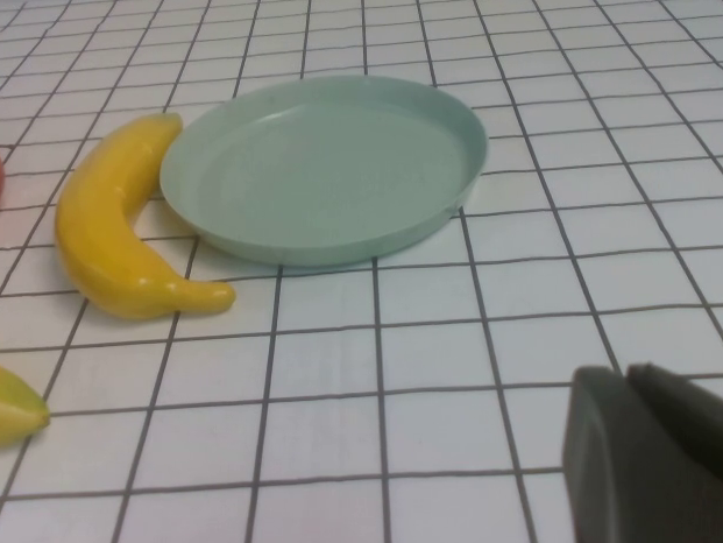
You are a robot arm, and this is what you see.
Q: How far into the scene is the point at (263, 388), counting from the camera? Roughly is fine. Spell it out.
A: thirty centimetres
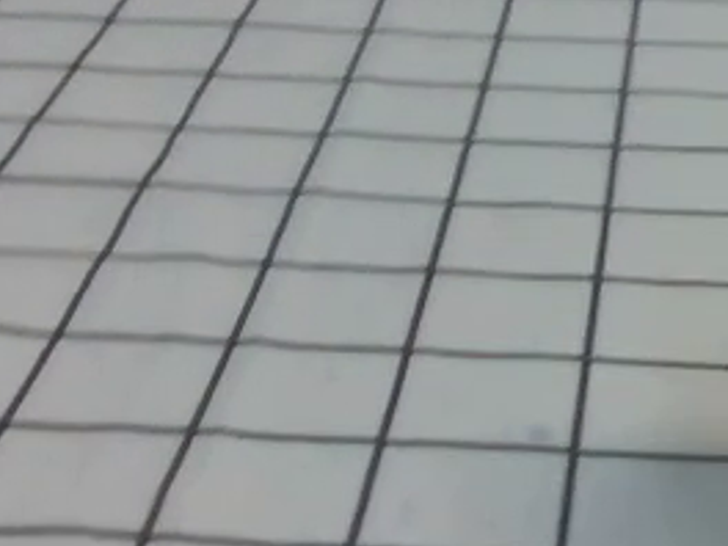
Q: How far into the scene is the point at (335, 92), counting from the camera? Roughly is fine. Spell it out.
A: fifty-nine centimetres
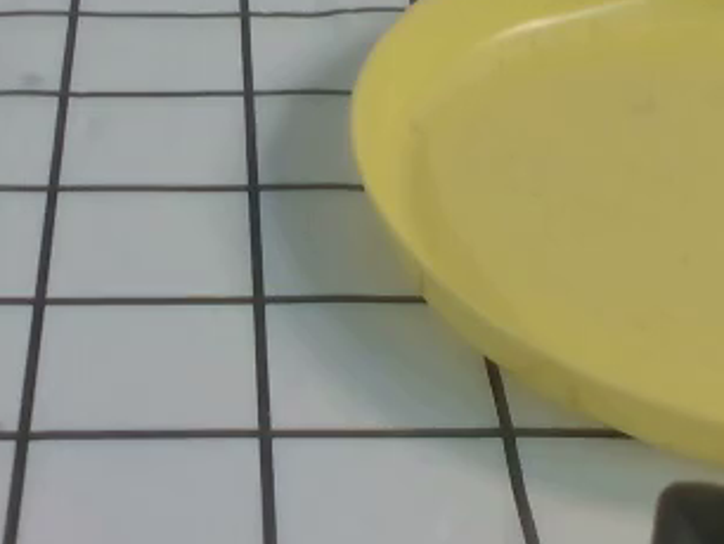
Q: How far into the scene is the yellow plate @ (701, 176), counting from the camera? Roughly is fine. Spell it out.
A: thirty-five centimetres
